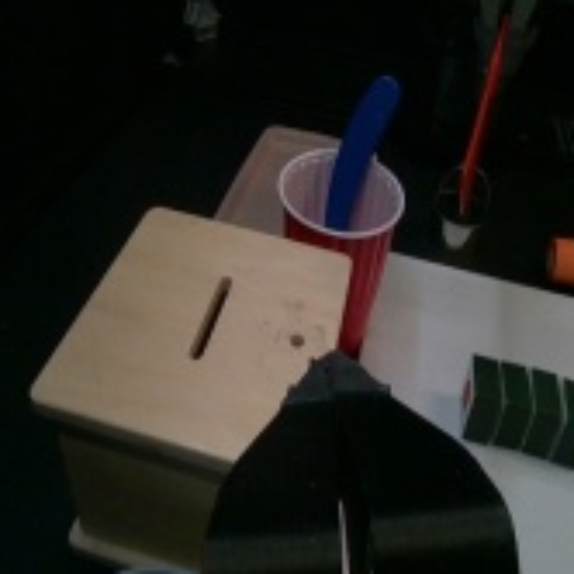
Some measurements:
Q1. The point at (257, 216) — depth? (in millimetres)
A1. Approximately 592 millimetres.

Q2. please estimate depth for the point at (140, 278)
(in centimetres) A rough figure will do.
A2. Approximately 34 centimetres.

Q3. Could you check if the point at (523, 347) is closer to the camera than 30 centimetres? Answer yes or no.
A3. No.

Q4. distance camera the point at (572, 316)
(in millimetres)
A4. Approximately 510 millimetres.

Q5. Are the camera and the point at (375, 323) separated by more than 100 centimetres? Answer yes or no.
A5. No.

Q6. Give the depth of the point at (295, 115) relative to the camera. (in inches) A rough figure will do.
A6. Approximately 30 inches.

